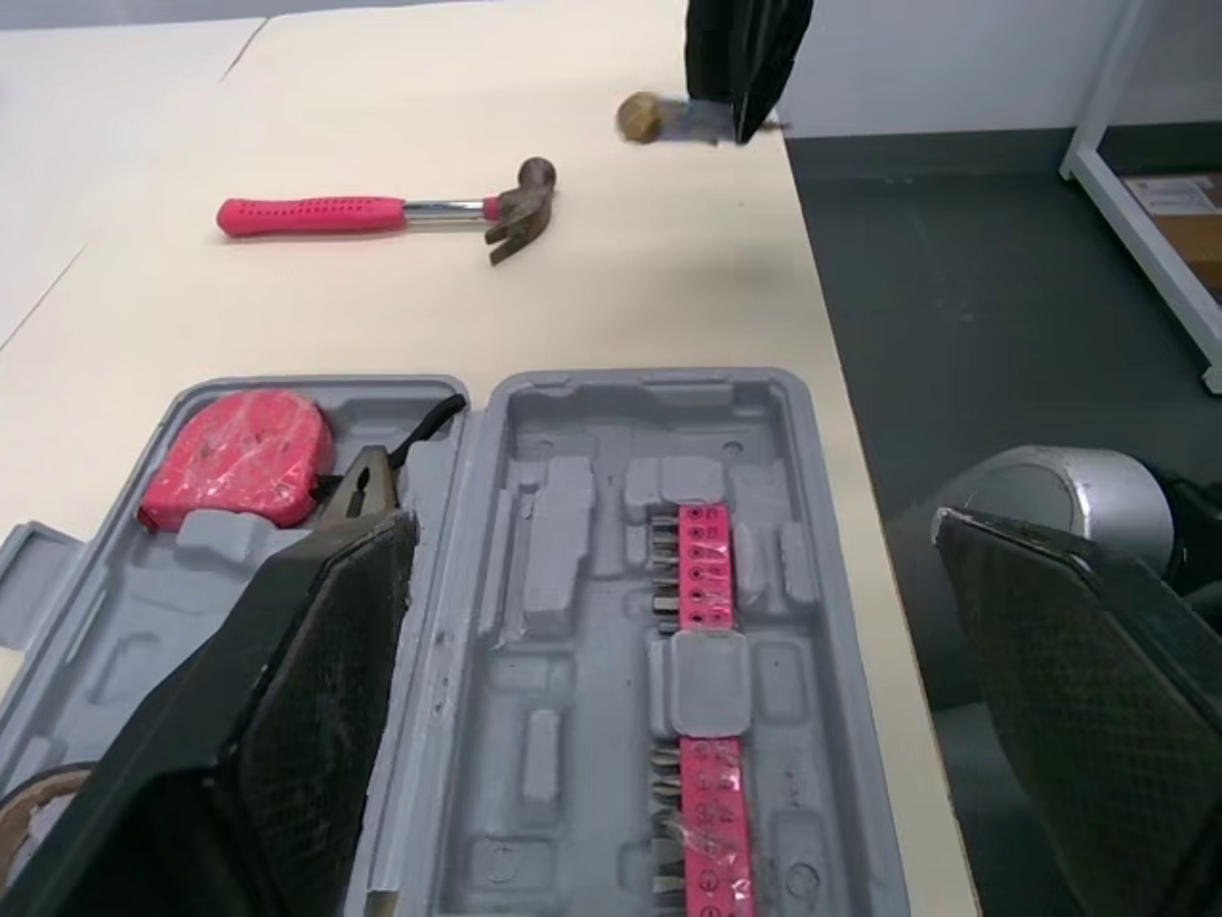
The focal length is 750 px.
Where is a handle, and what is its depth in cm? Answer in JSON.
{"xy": [316, 214], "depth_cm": 38.7}
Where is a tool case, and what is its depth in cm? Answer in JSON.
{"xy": [537, 692], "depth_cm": 21.8}
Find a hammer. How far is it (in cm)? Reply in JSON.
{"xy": [520, 214], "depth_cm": 37.2}
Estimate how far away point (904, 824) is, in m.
0.200
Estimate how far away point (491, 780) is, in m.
0.202
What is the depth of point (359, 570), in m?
0.080
